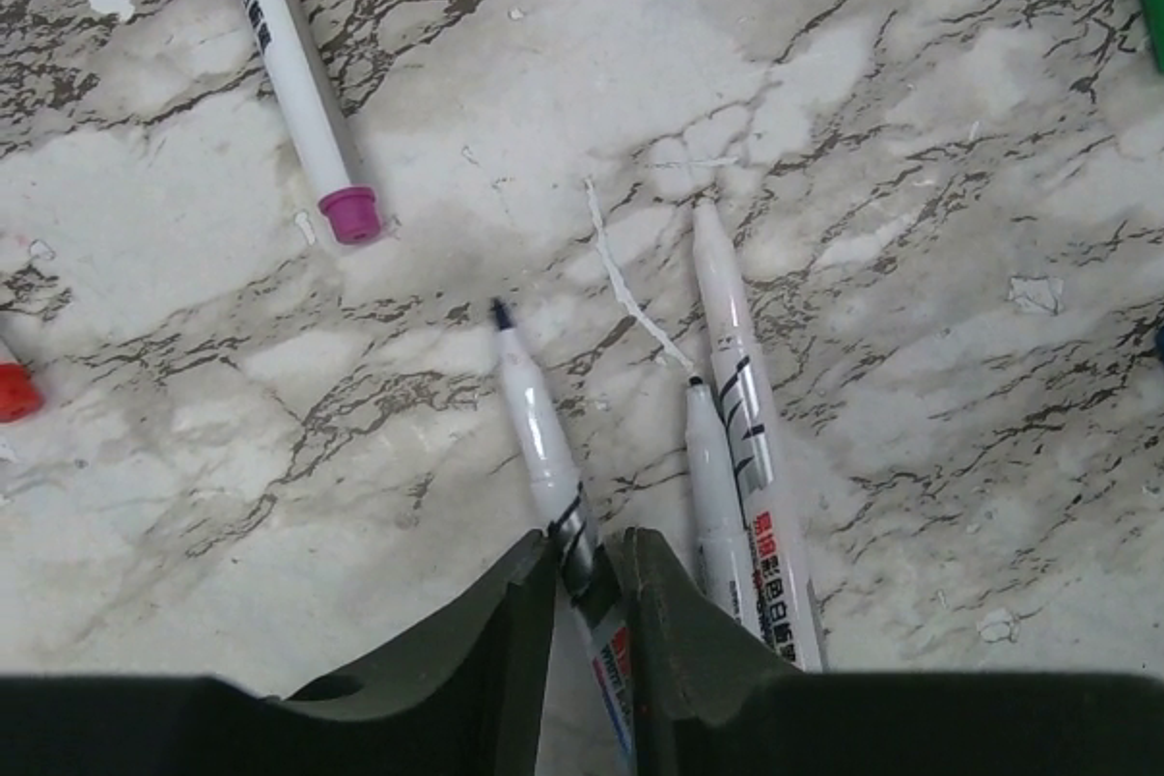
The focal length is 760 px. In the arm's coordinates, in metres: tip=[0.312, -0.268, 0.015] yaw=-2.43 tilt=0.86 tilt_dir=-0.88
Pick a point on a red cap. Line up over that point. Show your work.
Red cap: pixel (20, 394)
Going straight down, the gripper lands at: (588, 546)
Offset right in the image ≈ -0.108 m
Offset up in the image ≈ 0.030 m
Image right, in the arm's axes = (cos(yaw), sin(yaw)) = (cos(-2.43), sin(-2.43)) = (-0.757, -0.653)
Image up, in the arm's axes = (-sin(yaw), cos(yaw)) = (0.653, -0.757)
Move = offset right × image right + offset up × image up = -0.108 × (-0.757, -0.653) + 0.030 × (0.653, -0.757) = (0.101, 0.048) m
Goal = tip + move = (0.312, -0.268) + (0.101, 0.048) = (0.413, -0.220) m
Length of the move = √(0.101² + 0.048²) = 0.112 m
Lined up before the move (within 0.02 m)? 0.112 ≥ 0.02, so no
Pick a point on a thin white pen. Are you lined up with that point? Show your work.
Thin white pen: pixel (585, 568)
Going straight down, the gripper lands at: (588, 546)
Offset right in the image ≈ 0.000 m
Offset up in the image ≈ -0.004 m
Image right, in the arm's axes = (cos(yaw), sin(yaw)) = (cos(-2.43), sin(-2.43)) = (-0.757, -0.653)
Image up, in the arm's axes = (-sin(yaw), cos(yaw)) = (0.653, -0.757)
Move = offset right × image right + offset up × image up = 0.000 × (-0.757, -0.653) + (-0.004) × (0.653, -0.757) = (-0.003, 0.003) m
Goal = tip + move = (0.312, -0.268) + (-0.003, 0.003) = (0.309, -0.265) m
Length of the move = √((-0.003)² + 0.003²) = 0.004 m
Lined up (within 0.02 m)? 0.004 < 0.02, so yes
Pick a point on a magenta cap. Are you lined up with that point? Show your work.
Magenta cap: pixel (350, 209)
Going straight down, the gripper lands at: (588, 546)
Offset right in the image ≈ -0.044 m
Offset up in the image ≈ 0.064 m
Image right, in the arm's axes = (cos(yaw), sin(yaw)) = (cos(-2.43), sin(-2.43)) = (-0.757, -0.653)
Image up, in the arm's axes = (-sin(yaw), cos(yaw)) = (0.653, -0.757)
Move = offset right × image right + offset up × image up = -0.044 × (-0.757, -0.653) + 0.064 × (0.653, -0.757) = (0.075, -0.020) m
Goal = tip + move = (0.312, -0.268) + (0.075, -0.020) = (0.387, -0.288) m
Length of the move = √(0.075² + (-0.020)²) = 0.078 m
Lined up (within 0.02 m)? 0.078 ≥ 0.02, so no
